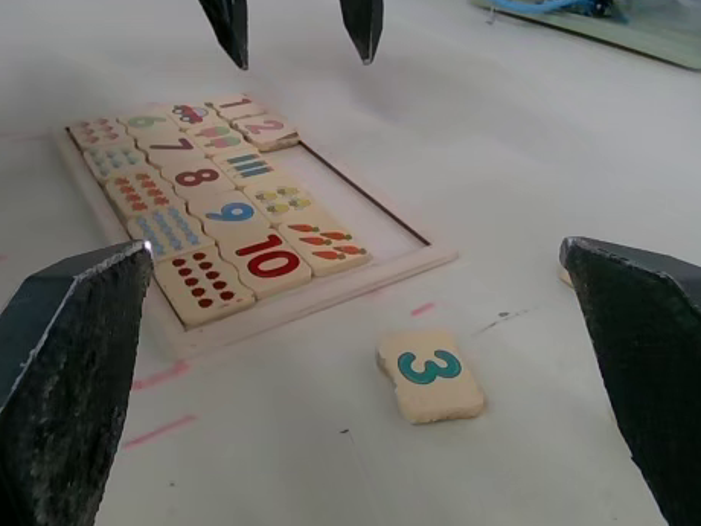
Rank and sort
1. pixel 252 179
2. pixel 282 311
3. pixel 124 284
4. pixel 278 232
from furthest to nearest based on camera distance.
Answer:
pixel 252 179, pixel 278 232, pixel 282 311, pixel 124 284

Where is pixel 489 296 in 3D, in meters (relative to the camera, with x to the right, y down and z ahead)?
(0.055, 0.013, 0.243)

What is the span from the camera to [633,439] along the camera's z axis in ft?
0.288

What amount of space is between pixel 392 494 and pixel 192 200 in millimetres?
160

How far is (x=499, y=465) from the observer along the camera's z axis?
18.1cm

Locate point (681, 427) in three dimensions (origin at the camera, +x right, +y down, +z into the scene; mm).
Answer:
(40, 20, 77)

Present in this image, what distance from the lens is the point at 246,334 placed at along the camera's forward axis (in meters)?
0.210

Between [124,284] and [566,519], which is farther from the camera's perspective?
[566,519]

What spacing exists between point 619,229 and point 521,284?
75 millimetres

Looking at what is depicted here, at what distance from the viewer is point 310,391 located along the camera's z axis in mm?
195

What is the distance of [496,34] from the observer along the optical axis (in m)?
0.541

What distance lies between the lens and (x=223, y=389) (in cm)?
19.1

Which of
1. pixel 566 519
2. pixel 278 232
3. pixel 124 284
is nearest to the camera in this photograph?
pixel 124 284

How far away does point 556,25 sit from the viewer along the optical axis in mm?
564

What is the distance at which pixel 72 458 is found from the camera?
68 millimetres

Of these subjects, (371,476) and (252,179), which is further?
(252,179)

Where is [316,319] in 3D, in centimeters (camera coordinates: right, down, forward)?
(-1.3, 2.1, 22.1)

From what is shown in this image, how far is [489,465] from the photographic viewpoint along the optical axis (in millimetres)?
181

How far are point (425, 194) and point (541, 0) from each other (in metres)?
0.391

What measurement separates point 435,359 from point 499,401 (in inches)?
0.96

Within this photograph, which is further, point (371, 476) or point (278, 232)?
point (278, 232)

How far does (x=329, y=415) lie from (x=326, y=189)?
13.4 centimetres

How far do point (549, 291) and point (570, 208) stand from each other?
0.239ft
